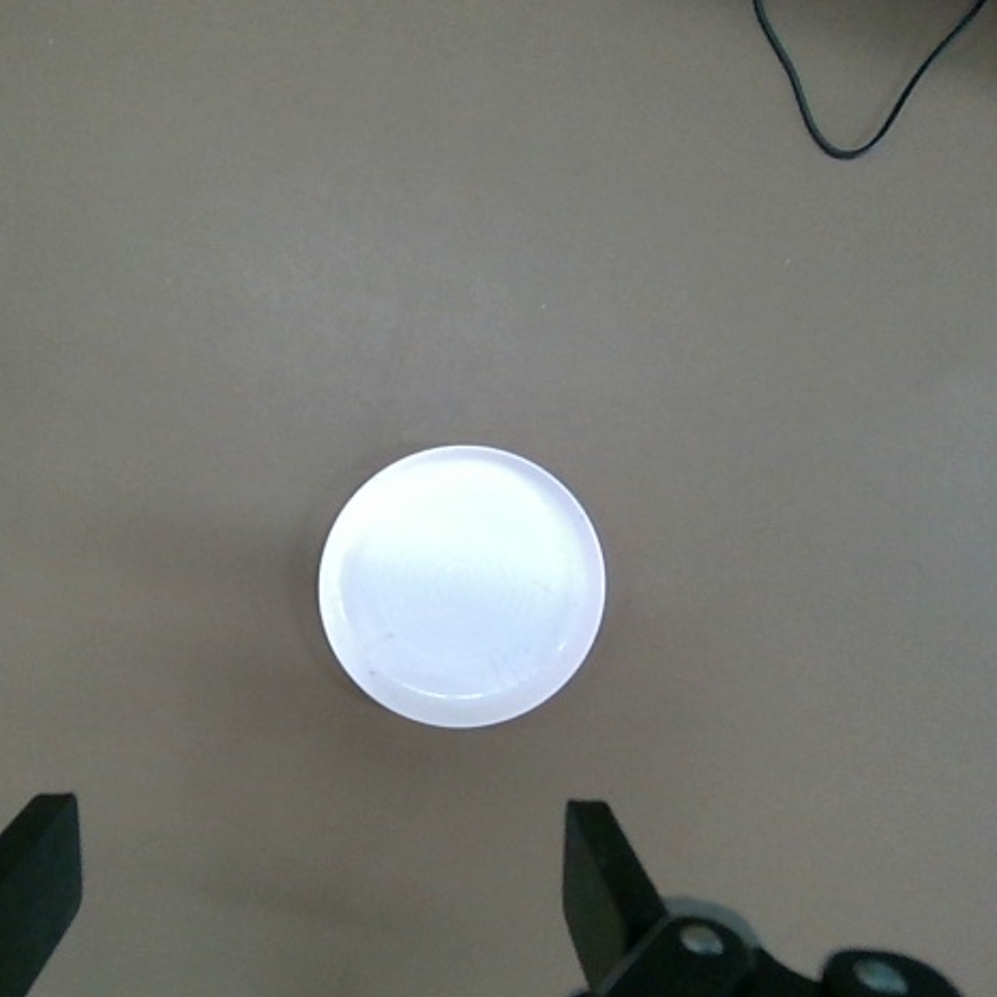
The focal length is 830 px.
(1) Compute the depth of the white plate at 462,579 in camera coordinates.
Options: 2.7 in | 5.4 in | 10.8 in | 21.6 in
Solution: 21.6 in
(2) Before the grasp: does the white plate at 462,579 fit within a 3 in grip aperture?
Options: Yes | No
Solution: No
